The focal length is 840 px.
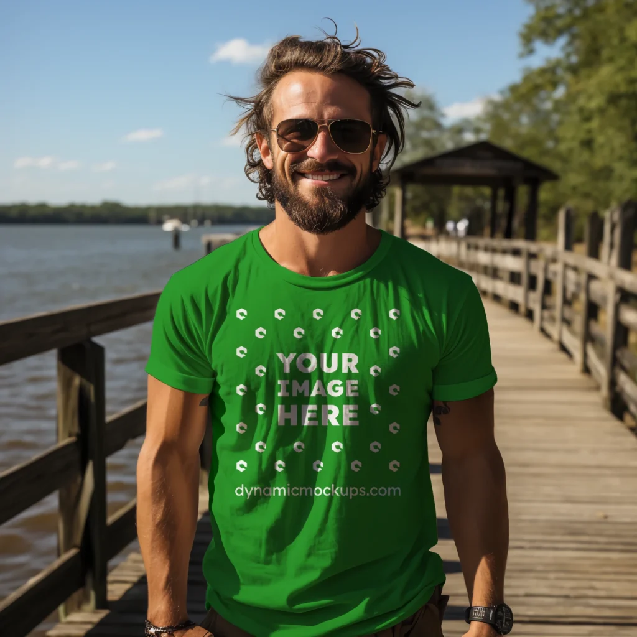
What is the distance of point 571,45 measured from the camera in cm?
3662

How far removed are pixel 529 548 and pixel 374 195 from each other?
8.42 feet

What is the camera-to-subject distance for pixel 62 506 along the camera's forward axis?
331 centimetres

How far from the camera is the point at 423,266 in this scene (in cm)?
177

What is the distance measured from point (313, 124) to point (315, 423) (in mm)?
622

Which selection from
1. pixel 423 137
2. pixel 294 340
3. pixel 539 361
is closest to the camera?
pixel 294 340

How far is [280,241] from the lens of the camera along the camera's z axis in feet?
5.89

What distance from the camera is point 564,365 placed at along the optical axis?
913cm

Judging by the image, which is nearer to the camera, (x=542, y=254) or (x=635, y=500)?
(x=635, y=500)

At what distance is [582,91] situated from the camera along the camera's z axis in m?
31.5

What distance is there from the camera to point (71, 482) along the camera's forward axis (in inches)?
126

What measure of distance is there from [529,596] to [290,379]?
7.60 feet

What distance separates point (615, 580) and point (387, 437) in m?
2.50

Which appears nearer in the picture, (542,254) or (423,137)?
(542,254)

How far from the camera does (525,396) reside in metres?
7.54

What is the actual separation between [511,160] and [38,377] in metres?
11.8

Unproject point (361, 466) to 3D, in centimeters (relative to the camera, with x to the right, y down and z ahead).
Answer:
(9, 30, 168)

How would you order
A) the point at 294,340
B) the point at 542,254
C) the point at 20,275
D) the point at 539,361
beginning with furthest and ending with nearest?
the point at 20,275 → the point at 542,254 → the point at 539,361 → the point at 294,340

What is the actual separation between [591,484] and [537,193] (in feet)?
52.1

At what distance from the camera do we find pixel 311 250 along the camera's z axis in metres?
1.77

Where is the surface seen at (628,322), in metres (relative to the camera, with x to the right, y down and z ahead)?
(2.54, 0.03, 6.88)

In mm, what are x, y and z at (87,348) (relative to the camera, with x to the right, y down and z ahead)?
(-894, 114, 3248)

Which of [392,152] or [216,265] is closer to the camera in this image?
[216,265]
